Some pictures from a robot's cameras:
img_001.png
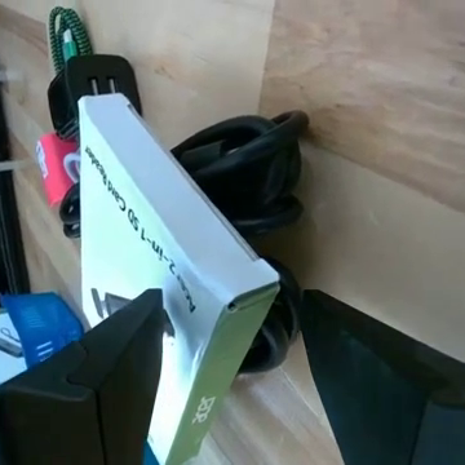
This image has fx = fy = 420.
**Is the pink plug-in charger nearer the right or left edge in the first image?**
left

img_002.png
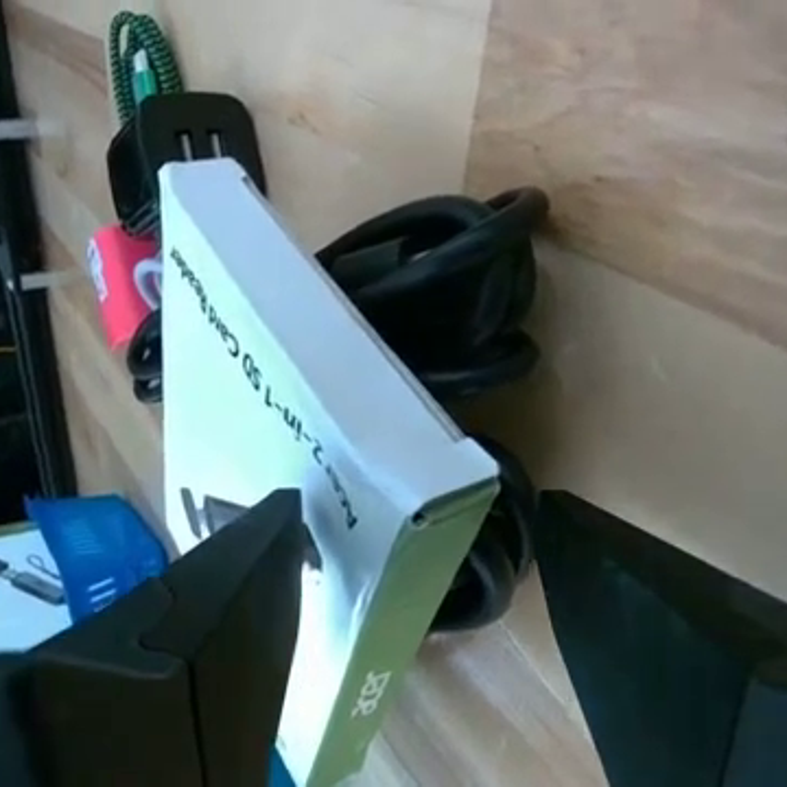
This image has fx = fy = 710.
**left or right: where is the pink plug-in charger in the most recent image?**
left

